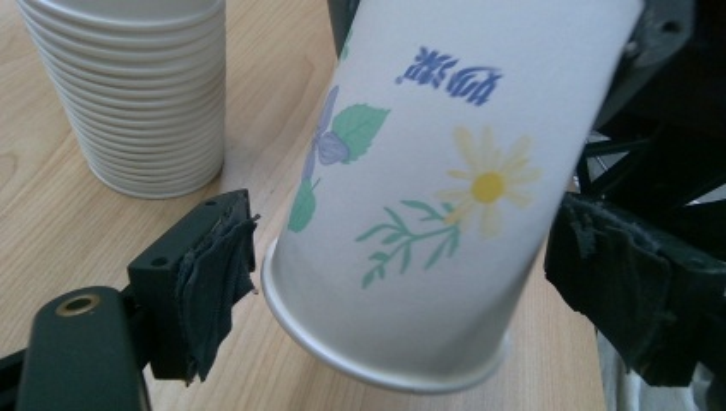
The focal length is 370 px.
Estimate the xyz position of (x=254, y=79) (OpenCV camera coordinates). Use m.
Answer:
(-0.081, -0.094, 0.278)

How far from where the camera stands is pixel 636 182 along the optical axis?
40.8 cm

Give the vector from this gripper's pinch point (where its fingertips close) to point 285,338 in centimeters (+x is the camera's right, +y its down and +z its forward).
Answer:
(-4.7, 6.2, 6.8)

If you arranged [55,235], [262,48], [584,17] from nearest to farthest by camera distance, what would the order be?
1. [584,17]
2. [55,235]
3. [262,48]

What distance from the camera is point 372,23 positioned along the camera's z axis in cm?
7.6

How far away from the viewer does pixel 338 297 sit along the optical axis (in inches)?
3.30

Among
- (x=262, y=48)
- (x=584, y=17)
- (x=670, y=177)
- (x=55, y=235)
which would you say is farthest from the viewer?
(x=670, y=177)

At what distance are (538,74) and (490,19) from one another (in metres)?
0.013

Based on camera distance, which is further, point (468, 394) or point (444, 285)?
point (468, 394)

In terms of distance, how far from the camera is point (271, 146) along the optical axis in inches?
9.64

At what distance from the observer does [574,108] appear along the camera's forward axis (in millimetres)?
70

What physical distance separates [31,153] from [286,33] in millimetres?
207

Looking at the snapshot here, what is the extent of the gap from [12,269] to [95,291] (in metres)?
0.147

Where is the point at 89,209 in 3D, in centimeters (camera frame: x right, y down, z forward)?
(-13.9, 0.2, 18.7)

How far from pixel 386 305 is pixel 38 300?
0.166 meters

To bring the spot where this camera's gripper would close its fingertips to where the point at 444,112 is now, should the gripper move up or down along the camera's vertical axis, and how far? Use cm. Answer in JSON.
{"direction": "up", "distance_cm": 2.0}

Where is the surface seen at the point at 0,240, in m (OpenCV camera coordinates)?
(-0.165, 0.016, 0.168)

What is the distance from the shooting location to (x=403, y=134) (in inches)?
2.88

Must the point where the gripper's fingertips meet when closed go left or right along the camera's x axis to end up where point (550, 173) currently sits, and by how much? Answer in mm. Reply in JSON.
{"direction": "right", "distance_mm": 28}

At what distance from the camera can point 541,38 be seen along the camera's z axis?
66 mm

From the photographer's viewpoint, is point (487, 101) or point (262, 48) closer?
point (487, 101)

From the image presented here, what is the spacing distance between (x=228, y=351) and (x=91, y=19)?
13.9 cm

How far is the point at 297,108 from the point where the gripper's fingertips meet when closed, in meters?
0.186

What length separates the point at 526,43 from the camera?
66 millimetres

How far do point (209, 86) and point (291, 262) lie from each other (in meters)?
0.114

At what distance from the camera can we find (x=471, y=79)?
0.225ft
